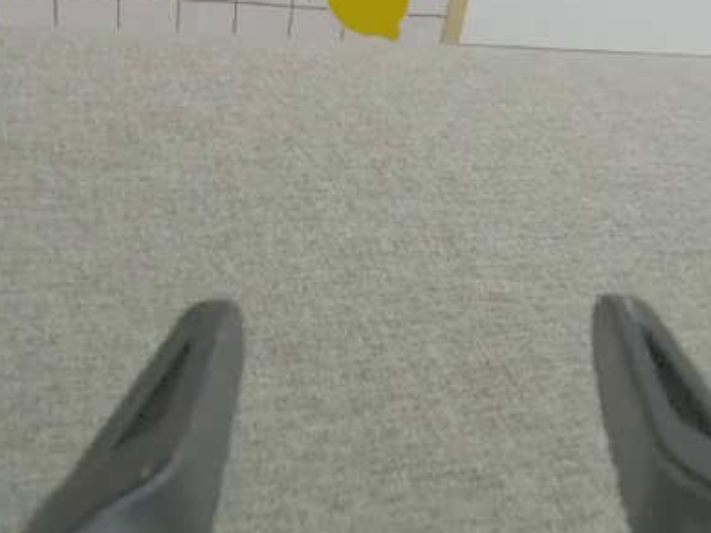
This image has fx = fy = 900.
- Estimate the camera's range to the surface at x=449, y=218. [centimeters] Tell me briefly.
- Depth: 19.6 centimetres.
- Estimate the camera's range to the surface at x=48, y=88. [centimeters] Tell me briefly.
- Depth: 22.0 centimetres.
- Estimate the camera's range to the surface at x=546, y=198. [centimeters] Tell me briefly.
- Depth: 21.1 centimetres.
